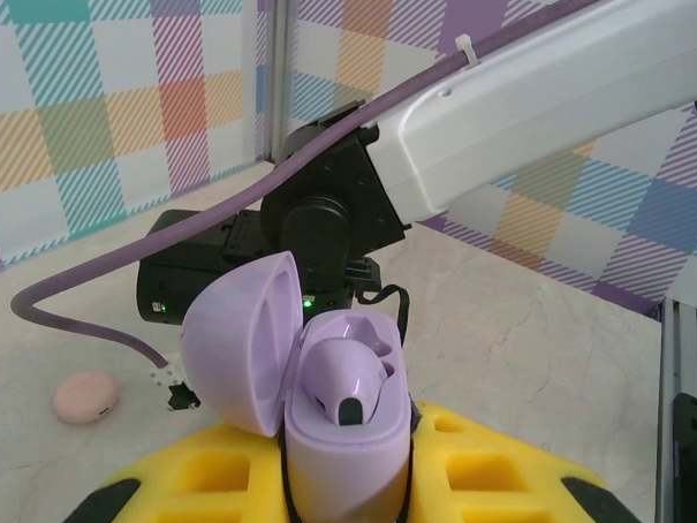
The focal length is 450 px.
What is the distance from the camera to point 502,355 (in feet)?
1.723

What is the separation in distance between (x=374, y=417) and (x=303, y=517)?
2.0 cm

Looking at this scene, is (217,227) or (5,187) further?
(5,187)

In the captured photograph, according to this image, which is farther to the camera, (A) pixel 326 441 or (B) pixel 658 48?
(B) pixel 658 48

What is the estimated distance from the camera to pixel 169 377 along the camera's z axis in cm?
31.2

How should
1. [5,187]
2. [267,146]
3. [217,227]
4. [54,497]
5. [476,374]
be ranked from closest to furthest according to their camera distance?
1. [217,227]
2. [54,497]
3. [476,374]
4. [5,187]
5. [267,146]

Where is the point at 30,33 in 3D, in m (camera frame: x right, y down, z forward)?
(-0.354, -0.253, 0.495)

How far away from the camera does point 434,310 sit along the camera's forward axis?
1.894 ft

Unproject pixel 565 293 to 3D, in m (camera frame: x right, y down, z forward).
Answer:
(0.311, 0.045, 0.648)

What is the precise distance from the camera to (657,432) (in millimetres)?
462

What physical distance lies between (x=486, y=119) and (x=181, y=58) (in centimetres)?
61.5

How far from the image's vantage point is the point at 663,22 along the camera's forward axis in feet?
0.593

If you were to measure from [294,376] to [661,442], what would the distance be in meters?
0.523

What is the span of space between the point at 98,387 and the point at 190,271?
224 mm

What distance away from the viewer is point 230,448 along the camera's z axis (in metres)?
0.069

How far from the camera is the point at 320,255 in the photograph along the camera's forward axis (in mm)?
218

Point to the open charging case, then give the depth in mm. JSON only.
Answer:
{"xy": [335, 380], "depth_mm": 67}

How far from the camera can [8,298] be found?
49.5 cm
